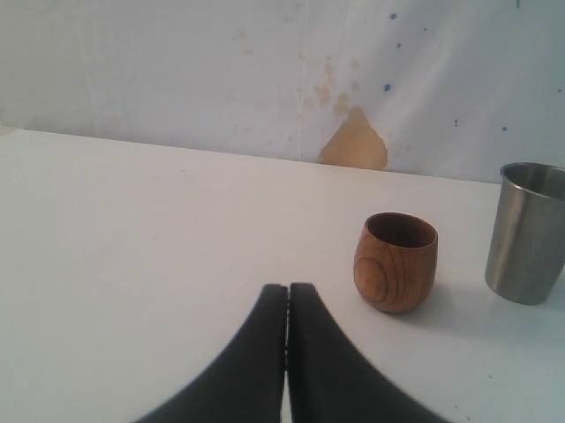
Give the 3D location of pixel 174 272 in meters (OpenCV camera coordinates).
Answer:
(-0.092, 0.070, 0.375)

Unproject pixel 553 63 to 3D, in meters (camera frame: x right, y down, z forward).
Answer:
(0.318, -0.151, 0.512)

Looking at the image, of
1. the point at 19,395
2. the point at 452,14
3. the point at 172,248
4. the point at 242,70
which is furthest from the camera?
the point at 242,70

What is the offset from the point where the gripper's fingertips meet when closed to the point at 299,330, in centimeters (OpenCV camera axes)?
(0.2, -0.3, -2.8)

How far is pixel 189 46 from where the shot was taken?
58.7 centimetres

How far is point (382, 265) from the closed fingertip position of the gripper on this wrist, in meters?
0.208

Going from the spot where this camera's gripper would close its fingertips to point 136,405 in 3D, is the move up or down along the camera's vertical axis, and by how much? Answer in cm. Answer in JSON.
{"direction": "down", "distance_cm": 9.3}

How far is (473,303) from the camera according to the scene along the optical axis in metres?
0.355

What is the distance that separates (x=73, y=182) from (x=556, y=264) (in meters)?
0.501

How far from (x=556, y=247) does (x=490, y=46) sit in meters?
0.291

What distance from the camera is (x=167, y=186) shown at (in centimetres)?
53.1

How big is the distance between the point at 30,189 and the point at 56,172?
0.052 meters

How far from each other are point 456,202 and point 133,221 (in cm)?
37.5

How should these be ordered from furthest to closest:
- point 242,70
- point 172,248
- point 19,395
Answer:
point 242,70
point 172,248
point 19,395

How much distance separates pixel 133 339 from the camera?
30.4 centimetres

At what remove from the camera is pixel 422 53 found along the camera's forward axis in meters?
0.534

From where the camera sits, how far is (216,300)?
0.345m

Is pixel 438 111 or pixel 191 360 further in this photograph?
pixel 438 111

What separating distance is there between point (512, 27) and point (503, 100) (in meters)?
0.085

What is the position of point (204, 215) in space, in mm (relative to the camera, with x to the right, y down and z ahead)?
(-83, 25, 469)

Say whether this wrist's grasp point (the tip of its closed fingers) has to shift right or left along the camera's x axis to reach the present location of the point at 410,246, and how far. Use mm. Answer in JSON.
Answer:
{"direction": "right", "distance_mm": 103}

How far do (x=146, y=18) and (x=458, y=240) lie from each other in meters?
0.474

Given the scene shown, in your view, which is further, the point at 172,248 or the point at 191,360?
the point at 172,248

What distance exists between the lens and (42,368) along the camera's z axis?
0.277 metres

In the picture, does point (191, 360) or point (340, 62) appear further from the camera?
point (340, 62)

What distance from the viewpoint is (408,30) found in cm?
52.5

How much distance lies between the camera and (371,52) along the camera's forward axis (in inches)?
21.48
